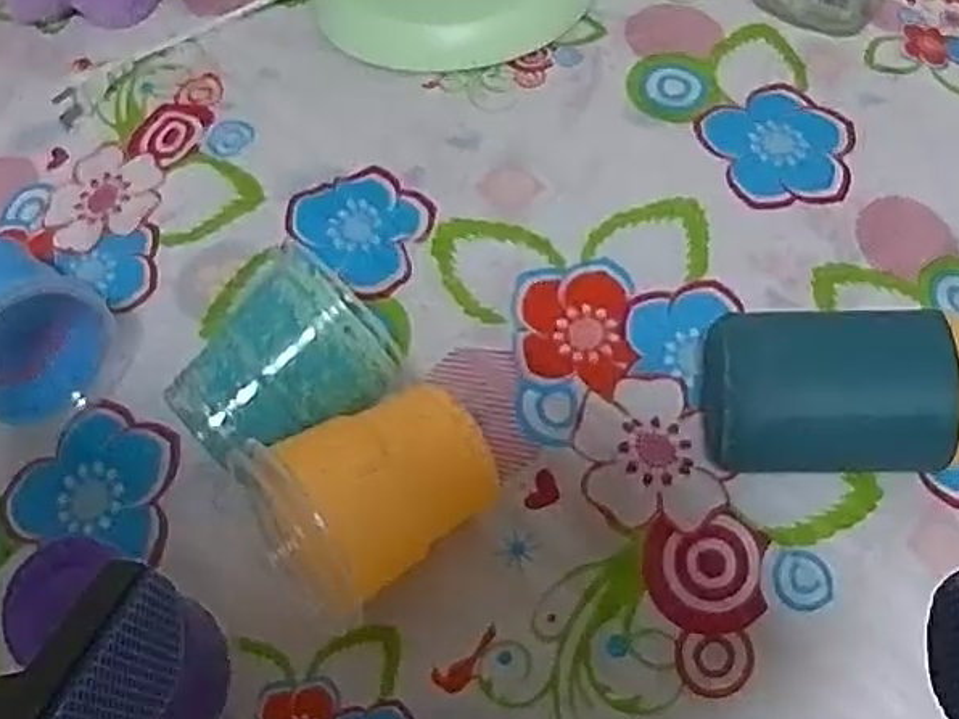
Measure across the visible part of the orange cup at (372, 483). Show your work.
Actual span ~ 5.9 cm
Opposite edges: (343, 415), (409, 570)
Span in pixels = sqrt((409 - 343)**2 + (570 - 415)**2) = 168 px
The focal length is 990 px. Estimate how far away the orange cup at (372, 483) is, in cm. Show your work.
Distance = focal length * actual span / span in pixels = 990 * 5.9 / 168 = 34.8 cm
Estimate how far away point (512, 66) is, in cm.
54.5
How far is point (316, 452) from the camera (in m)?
0.329
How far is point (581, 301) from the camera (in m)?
0.445
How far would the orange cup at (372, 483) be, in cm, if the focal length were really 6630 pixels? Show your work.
Distance = focal length * actual span / span in pixels = 6630 * 5.9 / 168 = 232.8 cm
